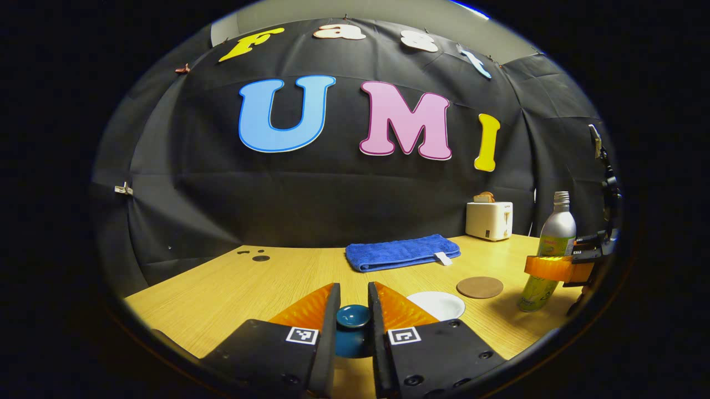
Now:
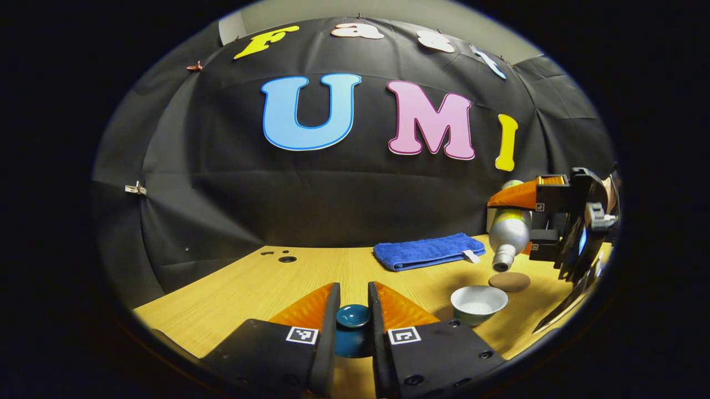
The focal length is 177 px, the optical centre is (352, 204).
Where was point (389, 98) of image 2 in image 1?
[362, 99]
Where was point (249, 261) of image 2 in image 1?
[226, 260]
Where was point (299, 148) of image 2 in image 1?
[272, 150]
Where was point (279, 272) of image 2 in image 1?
[253, 271]
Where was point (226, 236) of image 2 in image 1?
[206, 236]
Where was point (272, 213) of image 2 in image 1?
[248, 213]
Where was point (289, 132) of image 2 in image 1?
[263, 134]
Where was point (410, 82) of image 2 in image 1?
[386, 82]
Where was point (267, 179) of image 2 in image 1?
[242, 180]
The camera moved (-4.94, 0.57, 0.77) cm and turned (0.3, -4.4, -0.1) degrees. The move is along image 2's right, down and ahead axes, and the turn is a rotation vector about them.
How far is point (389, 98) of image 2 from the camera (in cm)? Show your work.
Match in image 1: (362, 99)
Lens distortion: too large to triangulate
Depth ~ 48.9 cm
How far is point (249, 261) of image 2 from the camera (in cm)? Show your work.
Match in image 1: (226, 260)
Lens distortion: too large to triangulate
Depth ~ 42.5 cm
